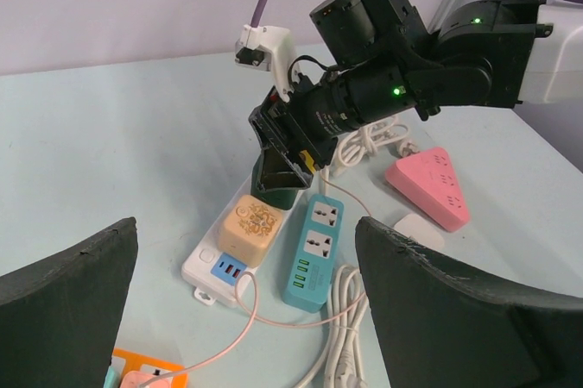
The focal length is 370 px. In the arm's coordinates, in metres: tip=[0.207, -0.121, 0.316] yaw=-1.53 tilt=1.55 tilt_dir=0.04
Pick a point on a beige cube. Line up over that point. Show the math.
Beige cube: at (250, 226)
Going straight down, the gripper lands at: (212, 383)
Error right in the picture ≈ 0.030 m
Error up in the picture ≈ 0.141 m
Picture right, in the arm's axes = (cos(yaw), sin(yaw)) = (cos(-1.53), sin(-1.53)) = (0.041, -0.999)
Picture up, in the arm's axes = (-sin(yaw), cos(yaw)) = (0.999, 0.041)
Move = error right × picture right + error up × picture up = 0.030 × (0.041, -0.999) + 0.141 × (0.999, 0.041) = (0.142, -0.024) m
Goal = tip + move = (0.207, -0.121) + (0.142, -0.024) = (0.349, -0.145) m
Distance to move = √(0.142² + (-0.024)²) = 0.144 m
Lined up before the move (within 0.02 m)? 0.144 ≥ 0.02, so no
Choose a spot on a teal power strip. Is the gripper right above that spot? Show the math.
Teal power strip: at (312, 271)
Going straight down, the gripper lands at: (212, 383)
Error right in the picture ≈ 0.113 m
Error up in the picture ≈ 0.120 m
Picture right, in the arm's axes = (cos(yaw), sin(yaw)) = (cos(-1.53), sin(-1.53)) = (0.041, -0.999)
Picture up, in the arm's axes = (-sin(yaw), cos(yaw)) = (0.999, 0.041)
Move = error right × picture right + error up × picture up = 0.113 × (0.041, -0.999) + 0.120 × (0.999, 0.041) = (0.125, -0.108) m
Goal = tip + move = (0.207, -0.121) + (0.125, -0.108) = (0.332, -0.229) m
Distance to move = √(0.125² + (-0.108)²) = 0.165 m
Lined up (within 0.02 m)? 0.165 ≥ 0.02, so no
